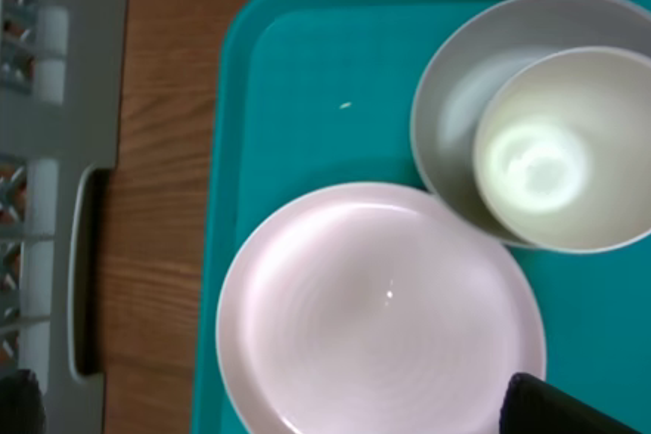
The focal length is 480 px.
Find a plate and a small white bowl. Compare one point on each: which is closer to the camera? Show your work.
Plate: pixel (381, 328), depth ≈ 29.3 cm
Small white bowl: pixel (588, 138), depth ≈ 23.7 cm
Compare the depths: 23.7 < 29.3
Answer: small white bowl
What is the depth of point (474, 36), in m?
0.244
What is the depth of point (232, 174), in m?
0.322
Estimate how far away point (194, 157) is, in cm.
33.9
